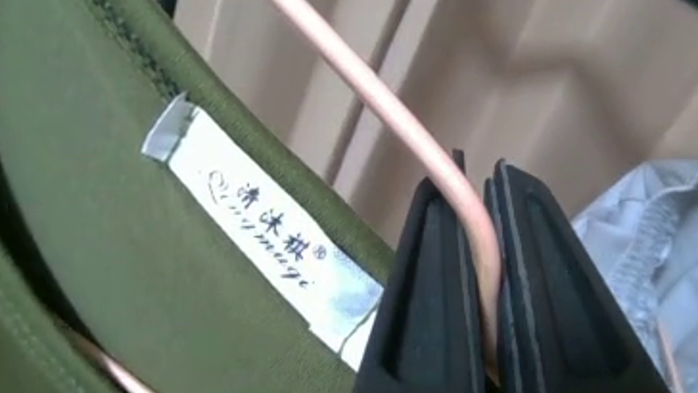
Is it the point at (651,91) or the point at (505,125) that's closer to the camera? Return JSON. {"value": "point at (651,91)"}
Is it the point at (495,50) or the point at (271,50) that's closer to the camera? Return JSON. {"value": "point at (495,50)"}
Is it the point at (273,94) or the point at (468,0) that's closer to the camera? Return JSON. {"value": "point at (468,0)"}
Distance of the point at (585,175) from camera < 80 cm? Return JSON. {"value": true}
